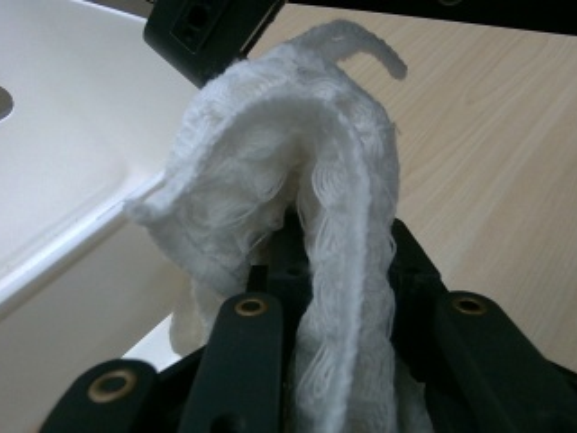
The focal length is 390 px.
measured depth of the white knitted cloth seen at (282, 163):
8 centimeters
sensor-to-spot at (42, 181) distance:
28 centimeters
closer one (the spot at (451, 278), the spot at (543, 71)):
The spot at (451, 278)
